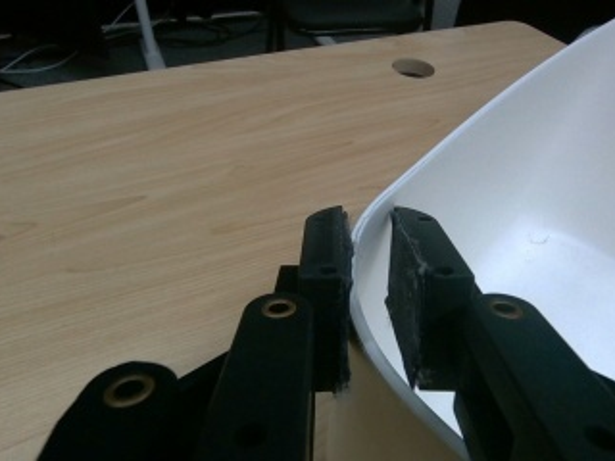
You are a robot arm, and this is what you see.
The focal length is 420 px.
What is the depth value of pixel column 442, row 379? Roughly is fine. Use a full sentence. The range from the camera to pixel column 442, row 379 is 0.08 m.
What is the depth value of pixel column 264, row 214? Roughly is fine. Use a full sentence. The range from the camera to pixel column 264, row 214 is 0.30 m.
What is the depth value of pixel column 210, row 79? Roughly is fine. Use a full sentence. The range from the camera to pixel column 210, row 79 is 0.44 m.
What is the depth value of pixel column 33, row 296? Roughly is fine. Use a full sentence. The range from the camera to pixel column 33, row 296 is 0.25 m.
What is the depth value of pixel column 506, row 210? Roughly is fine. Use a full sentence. The range from the camera to pixel column 506, row 210 is 0.24 m.
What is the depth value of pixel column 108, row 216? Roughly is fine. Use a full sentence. The range from the camera to pixel column 108, row 216 is 0.30 m.
